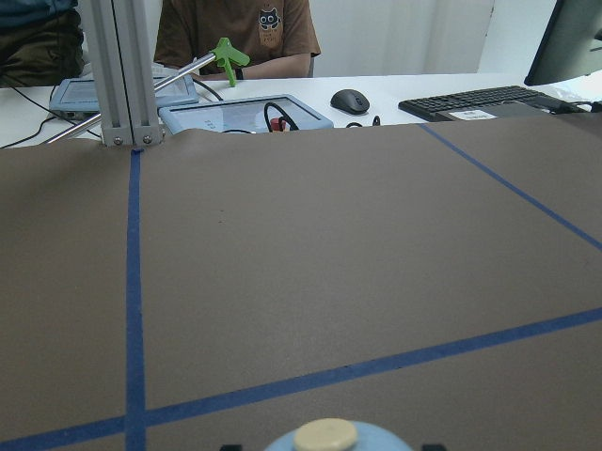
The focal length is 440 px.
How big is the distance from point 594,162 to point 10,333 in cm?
65.4

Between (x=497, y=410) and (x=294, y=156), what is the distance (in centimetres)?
36.1

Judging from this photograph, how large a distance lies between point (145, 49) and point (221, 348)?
0.355 m

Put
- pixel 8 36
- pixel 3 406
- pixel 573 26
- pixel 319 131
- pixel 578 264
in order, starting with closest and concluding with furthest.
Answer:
pixel 3 406
pixel 578 264
pixel 319 131
pixel 573 26
pixel 8 36

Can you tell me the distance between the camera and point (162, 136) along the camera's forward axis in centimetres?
53.6

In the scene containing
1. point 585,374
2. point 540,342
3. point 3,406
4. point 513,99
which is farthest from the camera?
point 513,99

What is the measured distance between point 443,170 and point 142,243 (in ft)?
1.146

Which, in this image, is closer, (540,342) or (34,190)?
(540,342)

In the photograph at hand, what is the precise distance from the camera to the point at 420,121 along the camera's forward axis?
0.982m

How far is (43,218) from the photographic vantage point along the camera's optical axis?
0.391 meters

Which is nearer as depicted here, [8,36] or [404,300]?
[404,300]

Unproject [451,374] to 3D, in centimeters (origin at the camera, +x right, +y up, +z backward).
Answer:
(9.3, -9.1, -26.9)

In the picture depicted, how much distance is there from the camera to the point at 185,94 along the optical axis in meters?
0.979

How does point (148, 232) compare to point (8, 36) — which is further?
point (8, 36)

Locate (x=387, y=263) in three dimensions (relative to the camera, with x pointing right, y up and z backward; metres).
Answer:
(0.071, -0.030, -0.361)

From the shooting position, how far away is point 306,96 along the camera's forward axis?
110.5 centimetres

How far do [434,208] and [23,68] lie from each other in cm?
127.5

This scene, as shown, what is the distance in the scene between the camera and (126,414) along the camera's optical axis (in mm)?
234

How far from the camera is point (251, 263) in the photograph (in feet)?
1.154

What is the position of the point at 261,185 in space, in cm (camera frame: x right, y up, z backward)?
(-4.1, 4.4, -46.4)

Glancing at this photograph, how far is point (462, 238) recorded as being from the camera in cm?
39.9

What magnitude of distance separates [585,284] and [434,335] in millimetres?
153

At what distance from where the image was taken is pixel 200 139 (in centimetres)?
55.9
